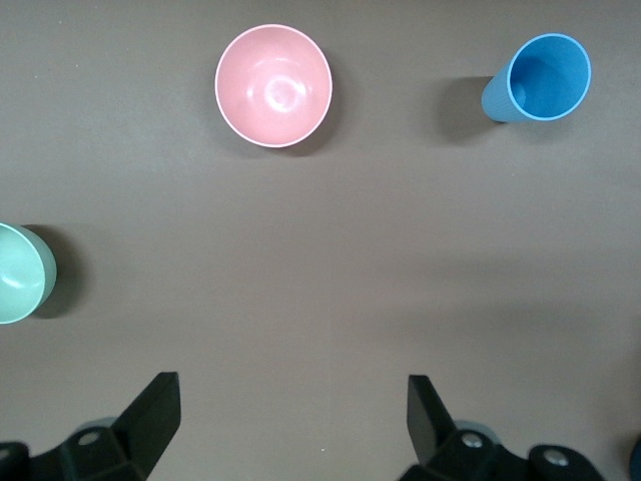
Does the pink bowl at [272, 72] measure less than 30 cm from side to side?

Yep.

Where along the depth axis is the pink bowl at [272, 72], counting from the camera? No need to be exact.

48 cm.

